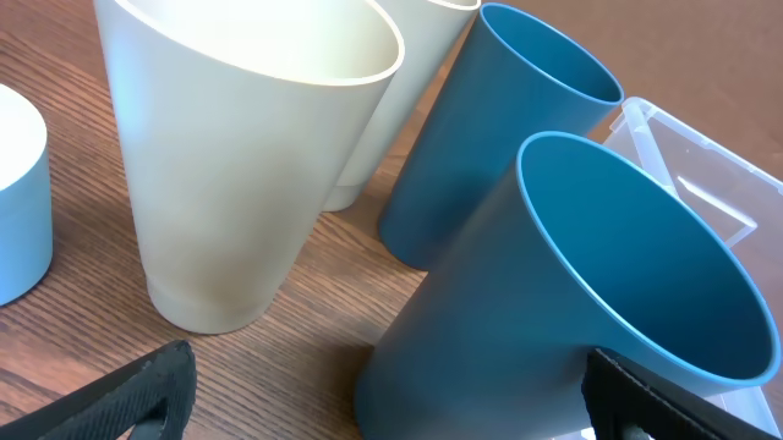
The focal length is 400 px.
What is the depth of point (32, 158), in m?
0.146
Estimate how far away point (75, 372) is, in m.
0.177
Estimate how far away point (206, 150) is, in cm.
11.1
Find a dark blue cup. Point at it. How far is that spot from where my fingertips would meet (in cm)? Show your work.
Where the fingertips would meet: at (389, 362), depth ≈ 9.5 cm
Dark blue cup: at (529, 86), depth ≈ 18.9 cm
Forward = object depth - fingertip depth = 18.9 - 9.5 = 9.4 cm
Right of the fingertips ≈ 6.6 cm
Down from the fingertips ≈ -9.9 cm
Total distance = √(forward² + right² + down²) = √(9.4² + 6.6² + (-9.9)²) = 15.2 cm
